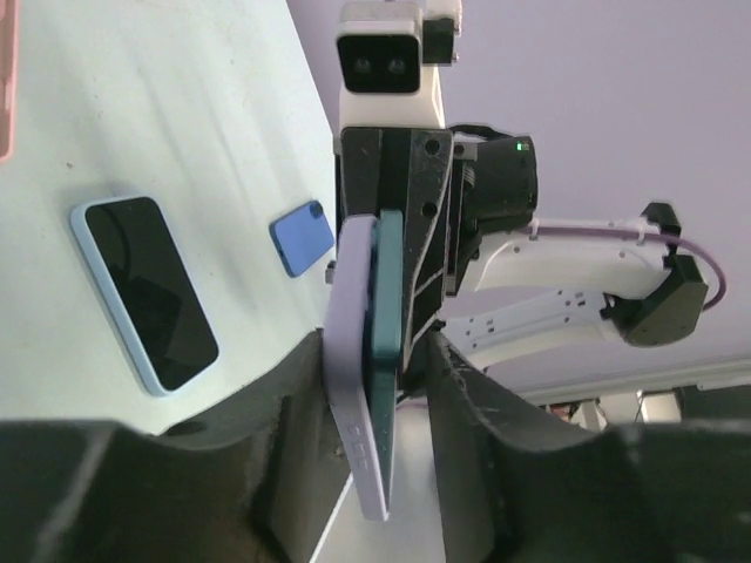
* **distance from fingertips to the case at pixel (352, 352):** 1.9 cm
